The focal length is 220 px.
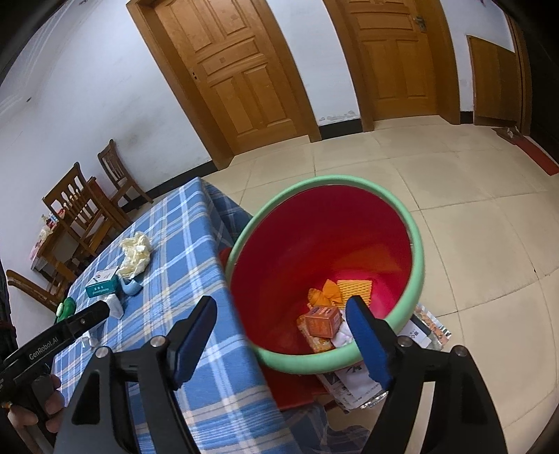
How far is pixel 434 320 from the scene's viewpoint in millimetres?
323

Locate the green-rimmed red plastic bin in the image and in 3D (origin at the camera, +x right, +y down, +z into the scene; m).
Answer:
(417,244), at (0.130, 0.002, 0.173)

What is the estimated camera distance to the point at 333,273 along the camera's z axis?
17.29 inches

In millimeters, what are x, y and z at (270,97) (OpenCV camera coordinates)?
(-82, -1239, 1528)

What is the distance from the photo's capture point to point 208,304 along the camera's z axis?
0.103 meters

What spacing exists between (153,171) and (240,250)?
222.9 centimetres

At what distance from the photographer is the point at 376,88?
1.330 metres

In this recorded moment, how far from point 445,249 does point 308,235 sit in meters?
0.681

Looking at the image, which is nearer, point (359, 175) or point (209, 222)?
point (209, 222)

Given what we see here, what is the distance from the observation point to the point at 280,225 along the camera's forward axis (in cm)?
33.8

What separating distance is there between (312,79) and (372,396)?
1733 millimetres

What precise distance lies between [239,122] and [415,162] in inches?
59.40

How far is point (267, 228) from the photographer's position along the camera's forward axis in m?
0.330

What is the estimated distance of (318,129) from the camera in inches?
59.98

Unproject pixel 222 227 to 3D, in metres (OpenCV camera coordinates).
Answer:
(-0.129, -0.034, 0.466)

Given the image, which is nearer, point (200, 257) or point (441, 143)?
point (200, 257)

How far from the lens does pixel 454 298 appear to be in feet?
1.771
